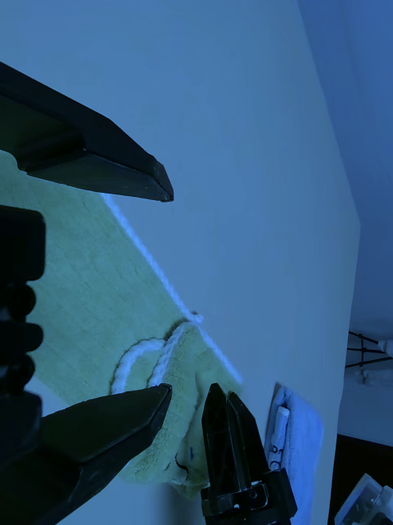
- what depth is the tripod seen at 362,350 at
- ~2.410 meters
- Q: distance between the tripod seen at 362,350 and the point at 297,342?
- ~2.190 meters
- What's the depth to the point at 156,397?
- ~0.111 meters
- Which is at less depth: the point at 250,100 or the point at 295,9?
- the point at 250,100
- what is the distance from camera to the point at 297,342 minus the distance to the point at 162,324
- ~0.284 meters
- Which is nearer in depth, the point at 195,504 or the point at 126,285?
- the point at 126,285
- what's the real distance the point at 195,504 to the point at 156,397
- ~0.297 meters
